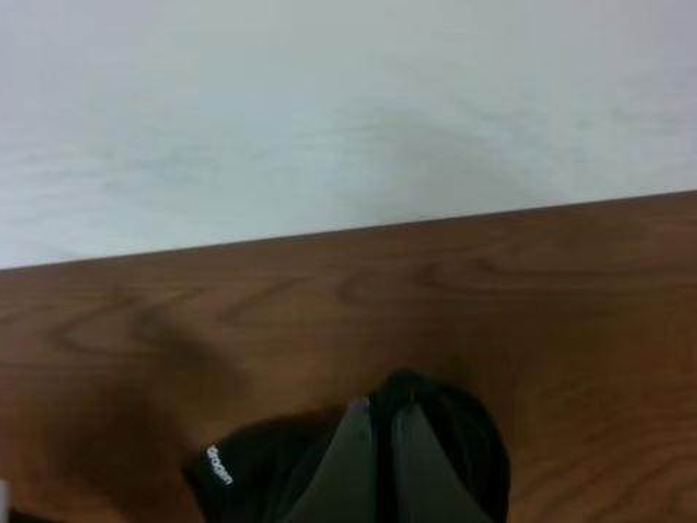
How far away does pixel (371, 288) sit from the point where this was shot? The depth is 549 mm.
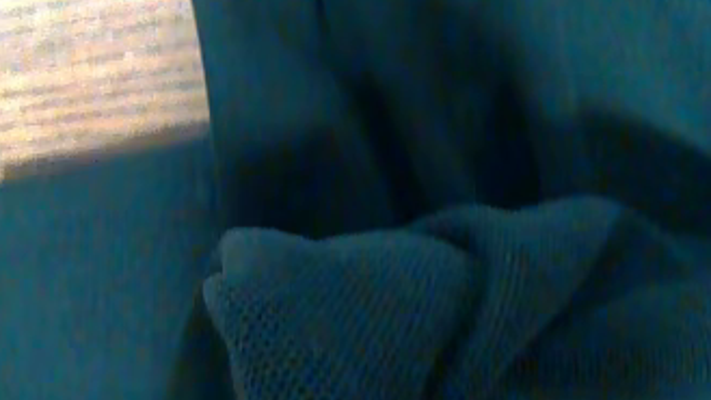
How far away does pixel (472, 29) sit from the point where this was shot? The depth is 181 mm.
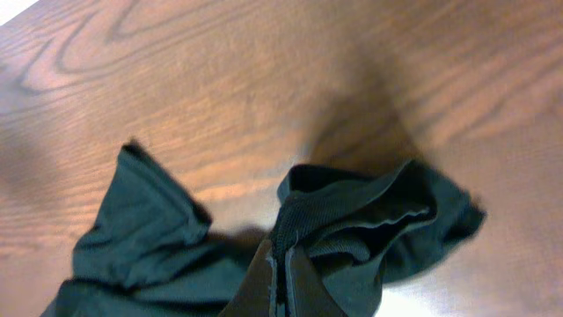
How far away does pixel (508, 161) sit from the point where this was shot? The depth is 235 mm.
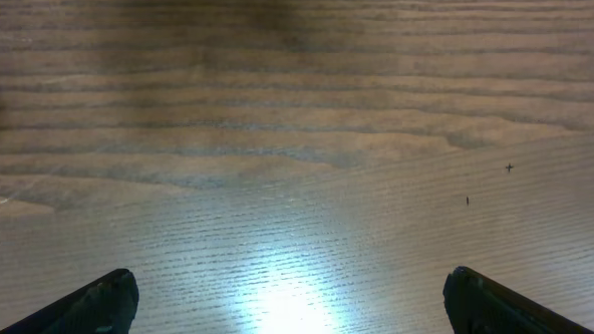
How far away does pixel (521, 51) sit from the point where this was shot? The depth is 218 mm.
